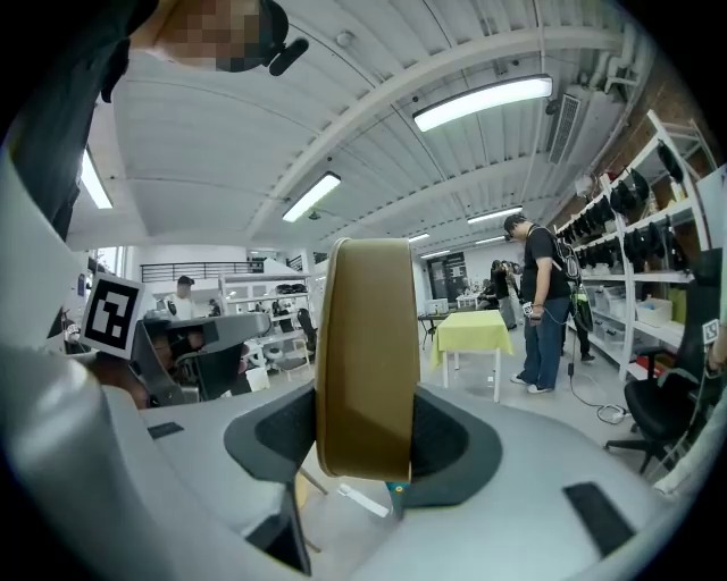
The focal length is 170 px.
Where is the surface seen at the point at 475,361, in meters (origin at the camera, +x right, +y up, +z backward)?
(1.656, -1.003, -2.210)

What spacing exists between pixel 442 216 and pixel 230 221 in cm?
467.3

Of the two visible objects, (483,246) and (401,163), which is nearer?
(401,163)

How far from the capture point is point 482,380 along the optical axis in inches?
65.93

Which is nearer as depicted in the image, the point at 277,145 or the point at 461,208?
the point at 277,145

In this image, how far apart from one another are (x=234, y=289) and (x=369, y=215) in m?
7.069

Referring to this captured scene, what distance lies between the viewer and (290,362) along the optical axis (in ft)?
7.255

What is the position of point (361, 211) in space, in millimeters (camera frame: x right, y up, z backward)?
(-53, 1685, -3288)

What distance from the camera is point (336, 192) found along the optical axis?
2495 millimetres

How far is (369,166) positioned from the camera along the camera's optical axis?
6.570 ft

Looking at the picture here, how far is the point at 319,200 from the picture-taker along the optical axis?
8.653ft

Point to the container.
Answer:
[364,352]

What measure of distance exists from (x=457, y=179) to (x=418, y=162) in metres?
0.824

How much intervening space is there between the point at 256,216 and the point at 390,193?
93.81 inches

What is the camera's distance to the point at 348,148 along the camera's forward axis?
163.2 cm

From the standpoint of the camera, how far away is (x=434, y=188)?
2564mm

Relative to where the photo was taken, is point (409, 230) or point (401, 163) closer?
point (401, 163)

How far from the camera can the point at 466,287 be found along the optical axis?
5.093m
